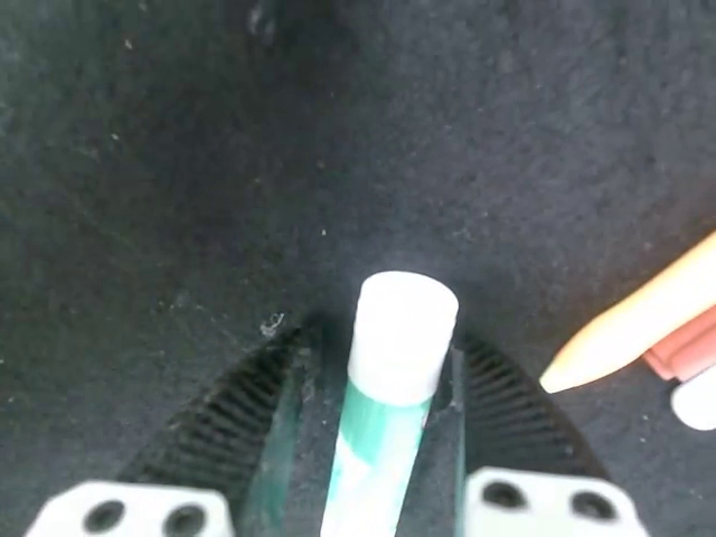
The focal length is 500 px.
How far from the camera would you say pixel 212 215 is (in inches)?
4.26

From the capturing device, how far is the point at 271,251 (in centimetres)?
11.2

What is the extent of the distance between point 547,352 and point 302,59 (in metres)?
0.08

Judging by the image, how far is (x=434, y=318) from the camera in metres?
0.11

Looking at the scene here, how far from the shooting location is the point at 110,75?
0.316 feet

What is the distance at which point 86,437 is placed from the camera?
5.51 inches

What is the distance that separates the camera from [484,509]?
0.07 meters

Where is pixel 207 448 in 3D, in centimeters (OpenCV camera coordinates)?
(-2.8, 3.1, 8.7)

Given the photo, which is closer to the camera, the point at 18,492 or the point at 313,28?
the point at 313,28

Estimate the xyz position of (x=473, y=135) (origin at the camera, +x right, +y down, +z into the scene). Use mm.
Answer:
(20, -25, 97)

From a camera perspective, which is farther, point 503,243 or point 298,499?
point 298,499

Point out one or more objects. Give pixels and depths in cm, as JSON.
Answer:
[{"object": "green-and-white pen", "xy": [396, 337], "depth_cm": 11.0}]

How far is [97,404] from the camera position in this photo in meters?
0.13

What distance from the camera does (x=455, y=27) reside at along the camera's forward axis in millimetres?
91

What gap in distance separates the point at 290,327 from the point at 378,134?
5.1 cm

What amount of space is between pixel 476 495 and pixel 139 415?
9.7 cm

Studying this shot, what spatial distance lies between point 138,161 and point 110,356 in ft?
0.17
